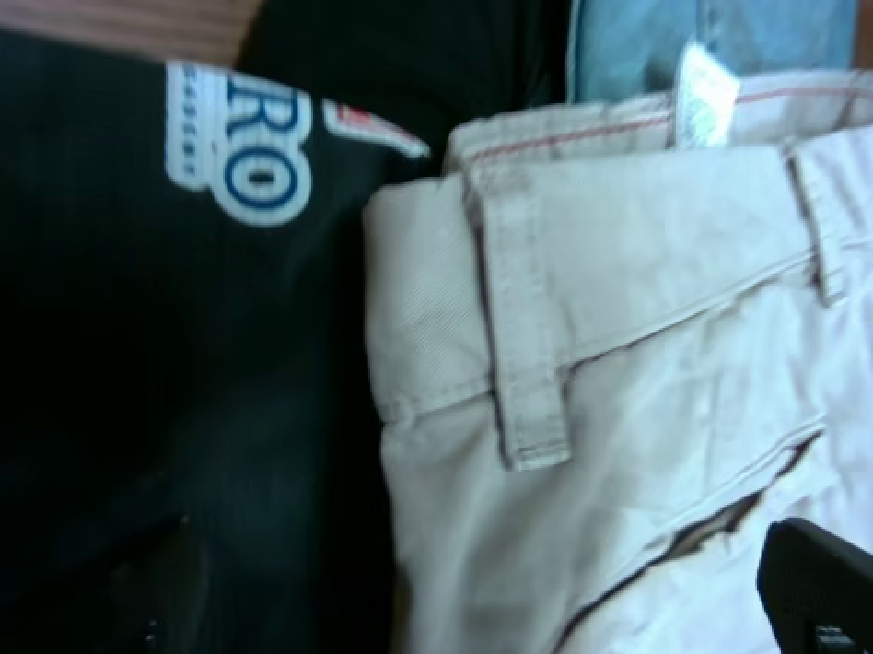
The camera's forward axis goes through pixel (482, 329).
Relative to the gripper's fingertips, what are the x, y and z of the white logo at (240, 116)? Camera axes x right, y down, z forward; units cm. -4.5, -7.4, 1.5
